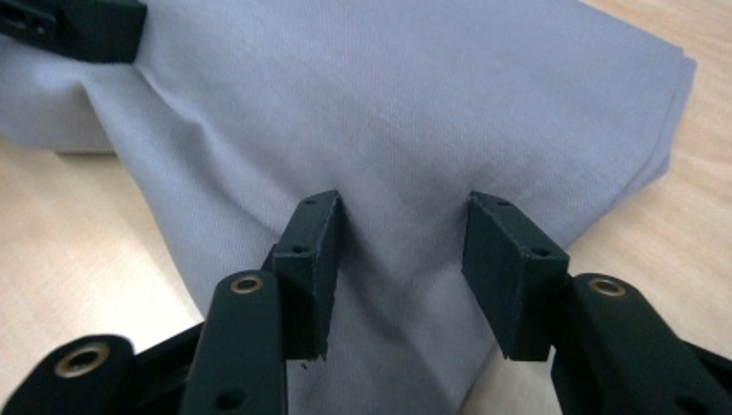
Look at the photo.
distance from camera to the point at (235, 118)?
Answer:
10.4 cm
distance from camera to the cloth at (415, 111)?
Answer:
10.7 cm
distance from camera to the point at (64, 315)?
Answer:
11.3 cm
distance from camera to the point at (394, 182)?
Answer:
9.7 cm
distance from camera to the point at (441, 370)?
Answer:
8.4 cm
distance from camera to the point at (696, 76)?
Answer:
15.1 cm
